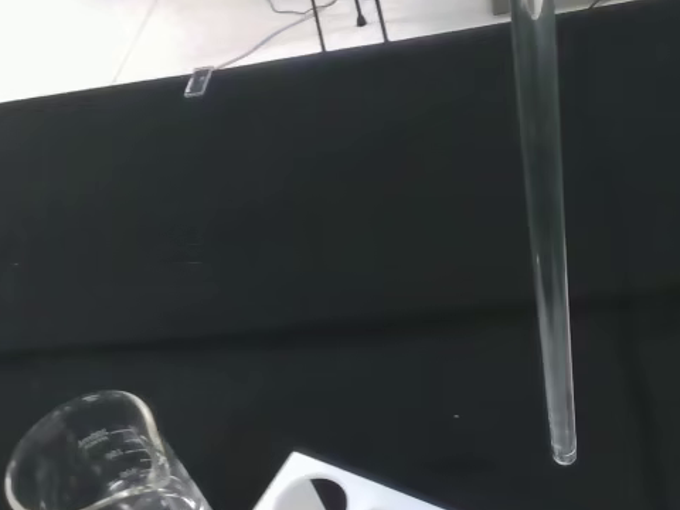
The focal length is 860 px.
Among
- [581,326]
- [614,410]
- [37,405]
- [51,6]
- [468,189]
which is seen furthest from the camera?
[51,6]

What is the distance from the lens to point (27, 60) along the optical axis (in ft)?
9.430

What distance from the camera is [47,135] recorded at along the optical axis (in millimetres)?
814

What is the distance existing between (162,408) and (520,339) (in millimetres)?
220

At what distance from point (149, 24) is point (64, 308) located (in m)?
2.405

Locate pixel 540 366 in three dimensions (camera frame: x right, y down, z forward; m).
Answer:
(0.113, 0.063, 0.485)

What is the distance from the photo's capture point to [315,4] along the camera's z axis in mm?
2629

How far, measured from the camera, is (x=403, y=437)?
18.65 inches

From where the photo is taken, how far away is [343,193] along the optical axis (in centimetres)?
64.3

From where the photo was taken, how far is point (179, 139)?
75.4 centimetres

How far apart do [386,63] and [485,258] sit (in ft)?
0.906

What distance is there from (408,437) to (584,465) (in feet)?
0.310

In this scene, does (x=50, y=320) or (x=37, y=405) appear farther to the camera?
(x=50, y=320)

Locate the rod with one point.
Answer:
(544, 235)

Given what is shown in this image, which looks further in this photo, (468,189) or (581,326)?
(468,189)

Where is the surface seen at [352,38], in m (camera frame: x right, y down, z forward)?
(0.035, -0.623, 2.491)

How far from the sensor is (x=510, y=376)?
48.5cm

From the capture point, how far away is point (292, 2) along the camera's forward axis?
107.87 inches
